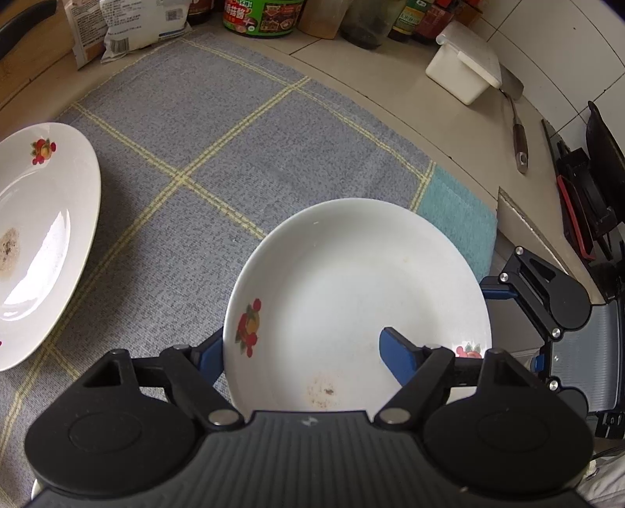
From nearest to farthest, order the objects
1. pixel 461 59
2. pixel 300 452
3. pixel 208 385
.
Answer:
pixel 300 452 → pixel 208 385 → pixel 461 59

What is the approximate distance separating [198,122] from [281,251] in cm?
13.9

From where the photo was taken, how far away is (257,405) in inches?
4.98

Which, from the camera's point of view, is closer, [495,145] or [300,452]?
[300,452]

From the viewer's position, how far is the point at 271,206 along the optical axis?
195 millimetres

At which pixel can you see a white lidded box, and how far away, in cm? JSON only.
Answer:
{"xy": [464, 70], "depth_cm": 29.6}

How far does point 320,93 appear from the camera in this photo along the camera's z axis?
25.0cm

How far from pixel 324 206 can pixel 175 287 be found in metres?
0.099

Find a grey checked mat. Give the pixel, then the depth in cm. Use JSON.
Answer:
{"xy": [235, 128], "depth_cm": 20.9}

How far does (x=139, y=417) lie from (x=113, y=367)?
3.6 cm

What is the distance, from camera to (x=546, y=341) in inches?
6.10

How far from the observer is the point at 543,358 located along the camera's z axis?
15.7cm

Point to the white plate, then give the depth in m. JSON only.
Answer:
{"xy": [352, 281], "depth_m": 0.175}

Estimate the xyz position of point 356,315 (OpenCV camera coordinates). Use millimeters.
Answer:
(29, 32, 171)

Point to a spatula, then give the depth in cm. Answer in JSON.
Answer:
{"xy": [515, 125], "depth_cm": 36.2}

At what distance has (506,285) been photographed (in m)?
0.182

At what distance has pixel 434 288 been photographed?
0.611 feet

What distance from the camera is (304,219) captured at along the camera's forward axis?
0.156 meters

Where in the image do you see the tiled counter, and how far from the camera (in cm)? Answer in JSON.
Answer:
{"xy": [391, 102], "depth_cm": 28.5}

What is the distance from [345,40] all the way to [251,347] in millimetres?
401

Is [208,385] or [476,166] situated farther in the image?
[476,166]

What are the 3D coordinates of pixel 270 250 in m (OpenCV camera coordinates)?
(-0.019, -0.006, 0.145)
